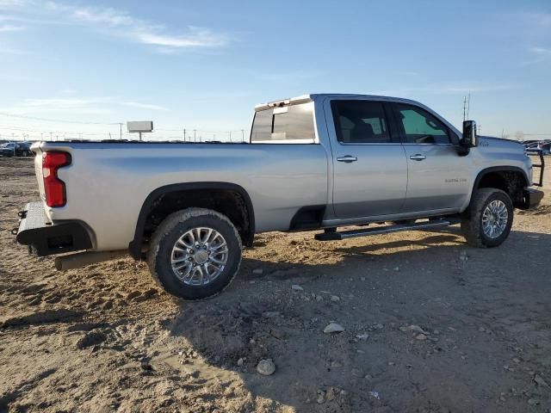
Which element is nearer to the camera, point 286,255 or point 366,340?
point 366,340

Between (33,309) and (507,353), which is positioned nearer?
(507,353)

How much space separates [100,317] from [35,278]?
169cm

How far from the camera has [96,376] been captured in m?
2.97

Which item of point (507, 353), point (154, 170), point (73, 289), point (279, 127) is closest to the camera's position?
point (507, 353)

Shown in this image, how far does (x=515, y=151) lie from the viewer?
664 cm

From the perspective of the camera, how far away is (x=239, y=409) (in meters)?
2.68

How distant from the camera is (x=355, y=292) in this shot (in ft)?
15.1

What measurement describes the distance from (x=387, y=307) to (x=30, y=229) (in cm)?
318

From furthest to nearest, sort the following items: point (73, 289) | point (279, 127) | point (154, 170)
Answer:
point (279, 127) → point (73, 289) → point (154, 170)

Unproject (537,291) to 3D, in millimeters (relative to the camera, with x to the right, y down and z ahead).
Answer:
(2699, 873, 4641)

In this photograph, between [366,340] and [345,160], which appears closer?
[366,340]

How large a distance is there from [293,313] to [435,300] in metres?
1.44

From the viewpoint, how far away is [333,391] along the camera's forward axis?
2.82 m

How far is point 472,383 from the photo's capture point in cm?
294

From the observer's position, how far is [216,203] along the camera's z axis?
471 cm

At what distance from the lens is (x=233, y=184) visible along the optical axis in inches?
172

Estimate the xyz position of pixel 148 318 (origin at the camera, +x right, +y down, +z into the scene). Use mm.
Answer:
(-1111, 983, 3943)

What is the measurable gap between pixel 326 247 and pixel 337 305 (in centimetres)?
240

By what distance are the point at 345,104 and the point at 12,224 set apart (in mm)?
6725

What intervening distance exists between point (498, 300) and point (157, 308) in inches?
128

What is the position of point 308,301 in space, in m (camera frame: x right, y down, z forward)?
(0.31, 0.90, 4.27)

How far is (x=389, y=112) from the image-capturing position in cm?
575
